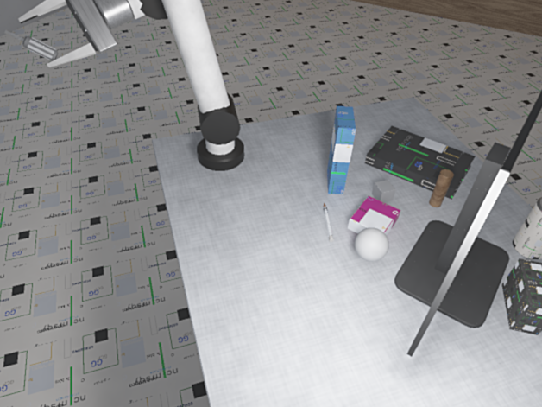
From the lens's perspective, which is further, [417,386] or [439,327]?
[439,327]

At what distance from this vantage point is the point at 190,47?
85.2cm

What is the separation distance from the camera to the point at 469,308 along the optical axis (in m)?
0.779

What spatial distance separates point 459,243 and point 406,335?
189mm

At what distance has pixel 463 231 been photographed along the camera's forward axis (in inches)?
29.66

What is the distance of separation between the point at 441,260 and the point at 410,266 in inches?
2.31

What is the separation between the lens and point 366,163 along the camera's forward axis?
108.7 cm

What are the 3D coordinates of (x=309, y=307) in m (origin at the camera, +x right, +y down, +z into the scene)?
(0.070, 0.188, 0.785)

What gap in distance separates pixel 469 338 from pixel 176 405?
857 millimetres

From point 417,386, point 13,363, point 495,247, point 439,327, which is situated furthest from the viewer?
point 13,363

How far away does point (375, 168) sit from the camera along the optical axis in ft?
3.528

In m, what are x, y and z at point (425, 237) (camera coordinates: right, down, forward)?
(0.321, 0.070, 0.902)

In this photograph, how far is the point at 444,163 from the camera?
1.047 m

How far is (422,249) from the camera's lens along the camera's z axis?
878 millimetres

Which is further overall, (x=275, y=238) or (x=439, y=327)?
(x=275, y=238)

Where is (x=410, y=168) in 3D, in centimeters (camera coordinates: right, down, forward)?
(33.2, -8.2, 102.9)

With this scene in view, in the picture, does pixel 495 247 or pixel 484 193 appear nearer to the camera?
pixel 484 193

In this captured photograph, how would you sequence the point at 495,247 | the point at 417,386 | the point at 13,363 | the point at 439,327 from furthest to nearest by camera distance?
the point at 13,363
the point at 495,247
the point at 439,327
the point at 417,386

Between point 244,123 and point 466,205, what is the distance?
66.05 inches

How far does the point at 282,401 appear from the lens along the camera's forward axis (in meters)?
0.664

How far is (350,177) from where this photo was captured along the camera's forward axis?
1049 mm

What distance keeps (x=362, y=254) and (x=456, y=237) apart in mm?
171

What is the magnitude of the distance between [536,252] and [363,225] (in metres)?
0.342
